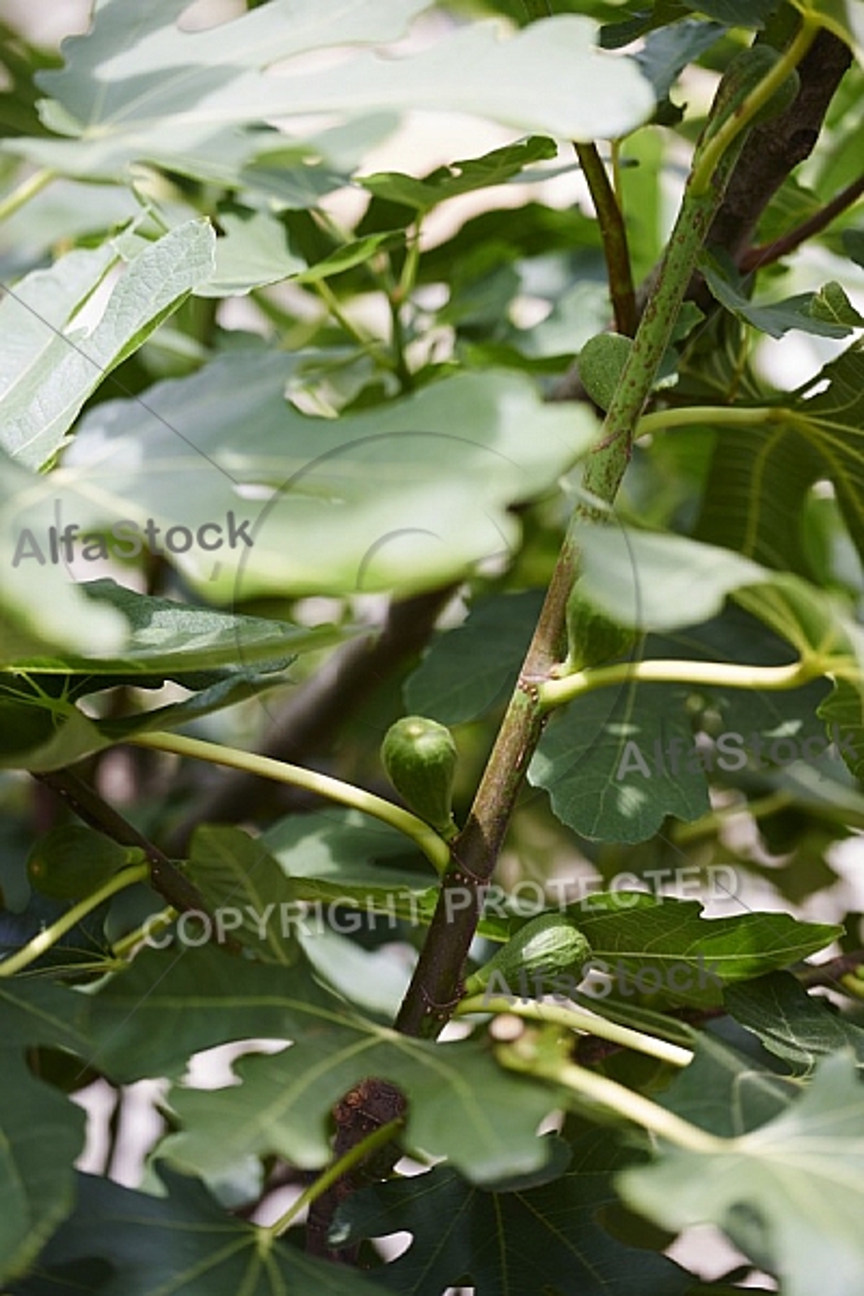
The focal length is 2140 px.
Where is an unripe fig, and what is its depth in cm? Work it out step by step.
Pixel: (534, 955)
Endpoints: (465, 983), (582, 934)
Size in pixels = √((582 - 465)² + (983 - 934)²) = 127 px
Real size ≈ 3.2 cm
Distance = focal length · real size / size in pixels = 2140 · 3.2 / 127 = 53.9 cm
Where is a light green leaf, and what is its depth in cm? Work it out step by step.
Pixel: (320, 478)
Endpoints: (22, 504), (592, 439)
Size in pixels = √((592 - 22)² + (504 - 439)²) = 574 px
Real size ≈ 12.2 cm
Distance = focal length · real size / size in pixels = 2140 · 12.2 / 574 = 45.5 cm
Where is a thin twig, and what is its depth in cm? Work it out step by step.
Pixel: (124, 837)
Endpoints: (50, 770), (206, 912)
Size in pixels = √((206 - 50)² + (912 - 770)²) = 211 px
Real size ≈ 5.6 cm
Distance = focal length · real size / size in pixels = 2140 · 5.6 / 211 = 56.8 cm
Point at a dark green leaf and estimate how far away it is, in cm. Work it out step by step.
Pixel: (180, 1247)
Endpoints: (59, 1234), (374, 1286)
Size in pixels = √((374 - 59)² + (1286 - 1234)²) = 319 px
Real size ≈ 7.6 cm
Distance = focal length · real size / size in pixels = 2140 · 7.6 / 319 = 51.0 cm
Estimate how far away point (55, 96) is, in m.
0.518
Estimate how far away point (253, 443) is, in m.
0.477
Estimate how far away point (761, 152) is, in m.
0.662
